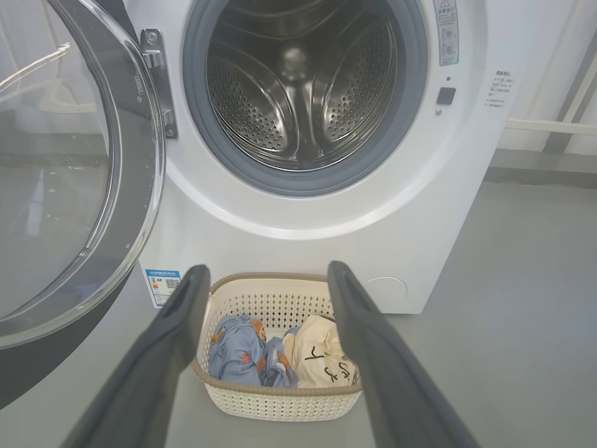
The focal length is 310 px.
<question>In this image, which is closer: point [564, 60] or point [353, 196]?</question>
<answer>Point [353, 196], it seems.</answer>
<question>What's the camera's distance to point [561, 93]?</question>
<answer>Looks like 129.0 centimeters.</answer>
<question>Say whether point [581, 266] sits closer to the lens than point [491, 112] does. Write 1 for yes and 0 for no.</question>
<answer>0</answer>
